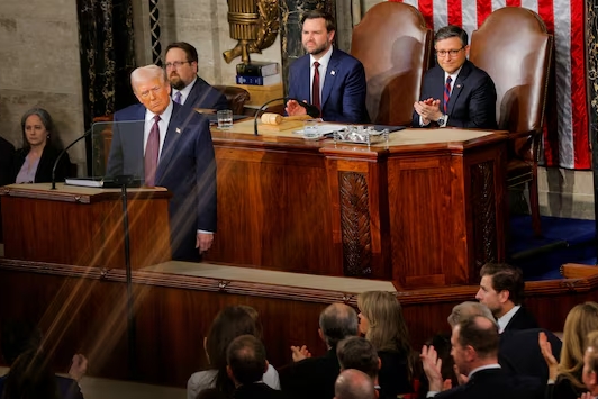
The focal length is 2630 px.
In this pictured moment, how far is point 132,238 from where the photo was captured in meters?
13.6

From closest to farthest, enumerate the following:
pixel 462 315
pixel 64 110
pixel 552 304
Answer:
pixel 462 315 → pixel 552 304 → pixel 64 110

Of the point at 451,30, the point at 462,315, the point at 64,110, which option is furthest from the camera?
the point at 64,110

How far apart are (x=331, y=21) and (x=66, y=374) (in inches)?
191

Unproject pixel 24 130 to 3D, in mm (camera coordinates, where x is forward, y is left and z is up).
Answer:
(18444, 1925, 480)

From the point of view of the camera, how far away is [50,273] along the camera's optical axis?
541 inches

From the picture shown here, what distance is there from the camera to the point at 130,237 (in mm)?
13550

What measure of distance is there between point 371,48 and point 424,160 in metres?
4.60

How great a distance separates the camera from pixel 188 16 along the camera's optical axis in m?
22.2

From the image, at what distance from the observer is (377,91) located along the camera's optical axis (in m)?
19.5

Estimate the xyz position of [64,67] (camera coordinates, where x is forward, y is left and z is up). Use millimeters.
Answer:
(20628, 1836, 1030)

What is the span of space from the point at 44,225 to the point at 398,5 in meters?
6.26

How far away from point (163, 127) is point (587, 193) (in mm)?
5404

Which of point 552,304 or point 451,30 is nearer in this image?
point 552,304

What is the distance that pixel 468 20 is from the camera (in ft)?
65.3

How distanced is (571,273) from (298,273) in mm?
1536

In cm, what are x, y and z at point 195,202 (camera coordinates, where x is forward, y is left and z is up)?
(1479, 58, -2)

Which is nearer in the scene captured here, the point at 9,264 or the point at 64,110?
the point at 9,264

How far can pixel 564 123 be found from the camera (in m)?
19.3

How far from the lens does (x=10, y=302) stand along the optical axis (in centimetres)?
1409

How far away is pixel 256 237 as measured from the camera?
642 inches

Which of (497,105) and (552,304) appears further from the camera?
(497,105)

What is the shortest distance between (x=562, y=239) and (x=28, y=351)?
8349 mm
